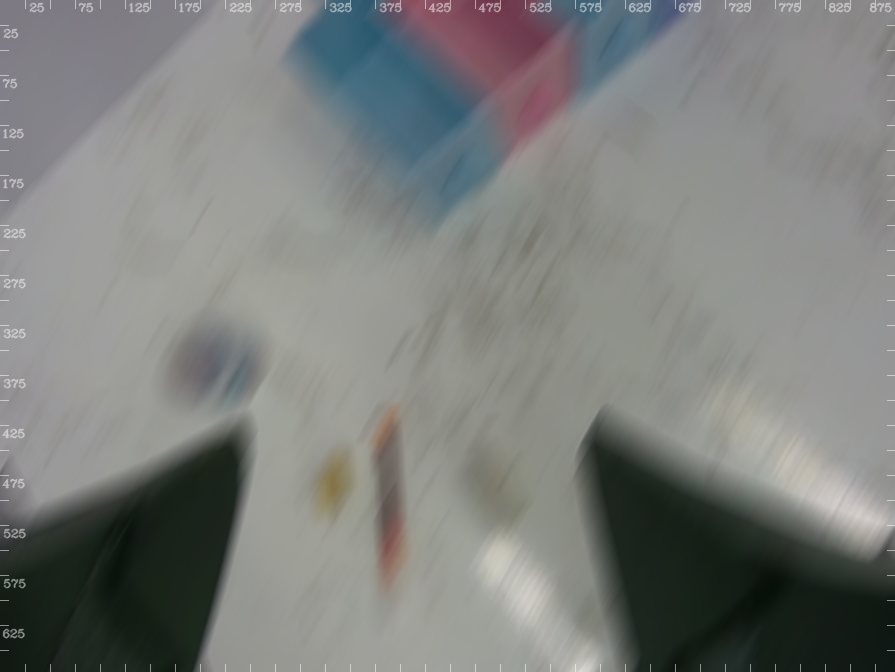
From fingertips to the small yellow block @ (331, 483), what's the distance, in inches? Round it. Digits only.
12
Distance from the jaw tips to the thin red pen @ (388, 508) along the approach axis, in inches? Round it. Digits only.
4
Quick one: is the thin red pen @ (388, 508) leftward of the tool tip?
yes
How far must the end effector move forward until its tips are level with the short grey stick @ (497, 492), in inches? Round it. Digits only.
4
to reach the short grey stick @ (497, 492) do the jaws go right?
yes
